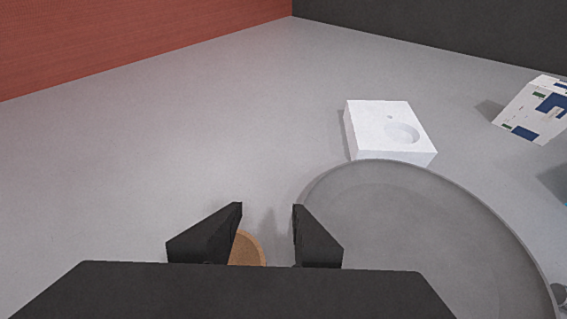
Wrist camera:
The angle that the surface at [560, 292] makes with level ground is 90 degrees.
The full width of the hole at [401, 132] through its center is 4.9 cm.
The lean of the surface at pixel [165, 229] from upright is 90 degrees.
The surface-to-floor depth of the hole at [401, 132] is 1.3 cm.
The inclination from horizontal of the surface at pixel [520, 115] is 90 degrees.
